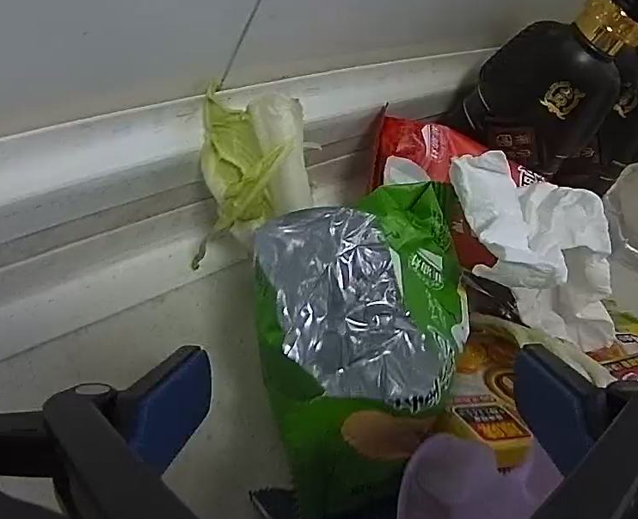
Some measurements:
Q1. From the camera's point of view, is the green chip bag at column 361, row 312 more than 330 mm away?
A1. no

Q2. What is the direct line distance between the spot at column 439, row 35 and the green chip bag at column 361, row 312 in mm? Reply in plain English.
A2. roughly 149 mm

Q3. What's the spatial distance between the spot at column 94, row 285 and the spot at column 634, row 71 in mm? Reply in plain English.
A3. About 253 mm.

